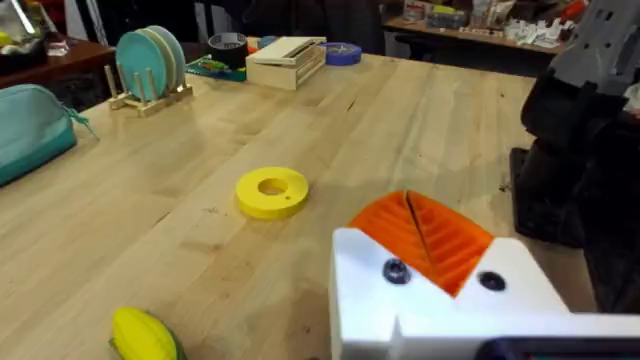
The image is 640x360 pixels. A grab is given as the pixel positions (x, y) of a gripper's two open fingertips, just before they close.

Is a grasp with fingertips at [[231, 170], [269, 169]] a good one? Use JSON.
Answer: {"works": false, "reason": "misses"}

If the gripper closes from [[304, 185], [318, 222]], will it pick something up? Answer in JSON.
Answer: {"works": false, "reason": "finger_hits_object"}

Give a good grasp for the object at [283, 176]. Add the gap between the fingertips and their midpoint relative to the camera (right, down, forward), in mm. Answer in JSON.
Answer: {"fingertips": [[270, 191], [285, 229]], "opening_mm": 73, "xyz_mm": [-47, 31, 436]}

